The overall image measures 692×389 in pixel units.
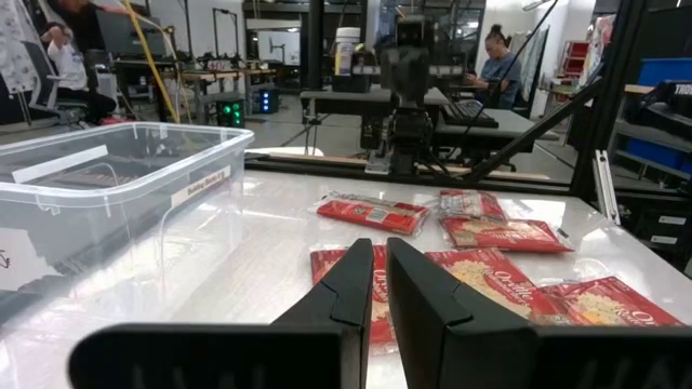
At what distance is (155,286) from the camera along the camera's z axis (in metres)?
0.30

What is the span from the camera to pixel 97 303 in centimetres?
27.9

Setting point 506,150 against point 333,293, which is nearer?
point 333,293

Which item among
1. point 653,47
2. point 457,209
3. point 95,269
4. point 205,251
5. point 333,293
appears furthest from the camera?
point 653,47

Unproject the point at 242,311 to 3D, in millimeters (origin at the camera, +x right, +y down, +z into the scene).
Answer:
(-109, 117, 359)

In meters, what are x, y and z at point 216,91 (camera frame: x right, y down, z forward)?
(-2.034, -1.647, 5.375)

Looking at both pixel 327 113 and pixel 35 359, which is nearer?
pixel 35 359

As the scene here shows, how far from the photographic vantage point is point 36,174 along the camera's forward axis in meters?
0.34

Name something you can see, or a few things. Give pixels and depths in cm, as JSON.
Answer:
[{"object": "table", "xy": [481, 125], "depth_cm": 107.7}]

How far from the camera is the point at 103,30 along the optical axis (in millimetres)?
3988

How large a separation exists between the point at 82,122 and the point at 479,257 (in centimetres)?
501.4

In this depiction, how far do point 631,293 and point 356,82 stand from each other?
93.8 cm

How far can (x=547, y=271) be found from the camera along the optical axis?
1.453ft

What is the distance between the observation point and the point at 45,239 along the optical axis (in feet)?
0.84

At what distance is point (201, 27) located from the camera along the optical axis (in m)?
5.02

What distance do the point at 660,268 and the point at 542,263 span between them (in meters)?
0.16

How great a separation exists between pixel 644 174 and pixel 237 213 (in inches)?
157.47

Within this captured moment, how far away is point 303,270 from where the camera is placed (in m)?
0.43
